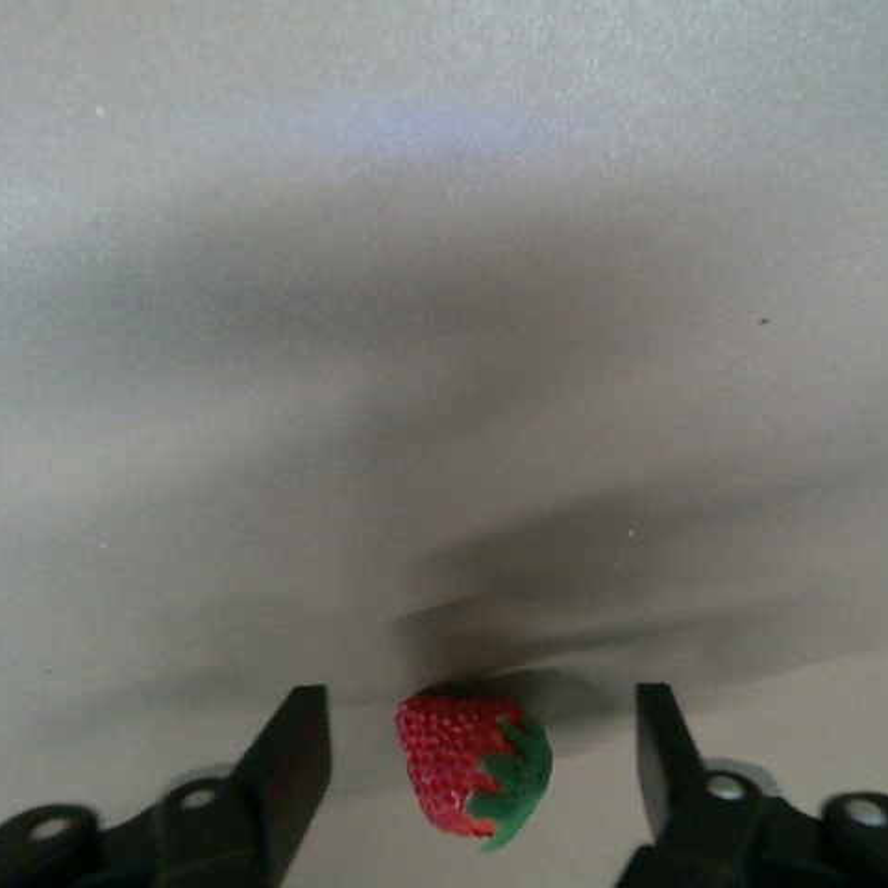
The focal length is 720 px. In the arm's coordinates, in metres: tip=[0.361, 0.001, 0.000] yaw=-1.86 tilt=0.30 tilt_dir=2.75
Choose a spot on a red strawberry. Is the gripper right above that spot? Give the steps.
Red strawberry: at (478, 753)
Spot straight below the gripper: (482, 707)
Gap right in the picture ≈ 0.000 m
Gap up in the picture ≈ -0.005 m
Picture right, in the arm's axes = (cos(yaw), sin(yaw)) = (cos(-1.86), sin(-1.86)) = (-0.285, -0.958)
Picture up, in the arm's axes = (-sin(yaw), cos(yaw)) = (0.958, -0.285)
Move = gap right × picture right + gap up × picture up = 0.000 × (-0.285, -0.958) + (-0.005) × (0.958, -0.285) = (-0.005, 0.001) m
Goal = tip + move = (0.361, 0.001) + (-0.005, 0.001) = (0.356, 0.002) m
Distance to move = √((-0.005)² + 0.001²) = 0.005 m
Lined up (within 0.02 m)? 0.005 < 0.02, so yes
